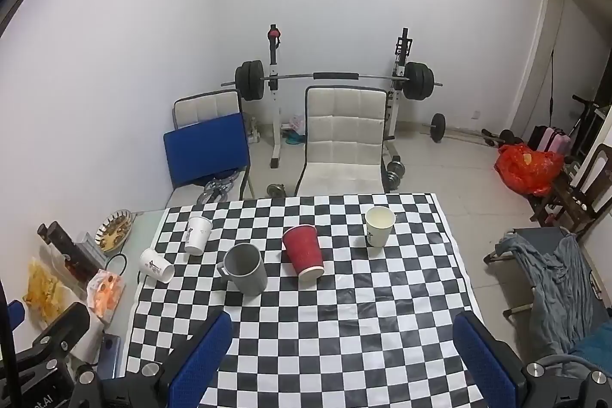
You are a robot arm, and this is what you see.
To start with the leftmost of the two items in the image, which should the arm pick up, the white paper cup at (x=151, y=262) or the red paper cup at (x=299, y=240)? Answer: The white paper cup
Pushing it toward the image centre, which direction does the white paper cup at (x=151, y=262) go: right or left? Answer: Right
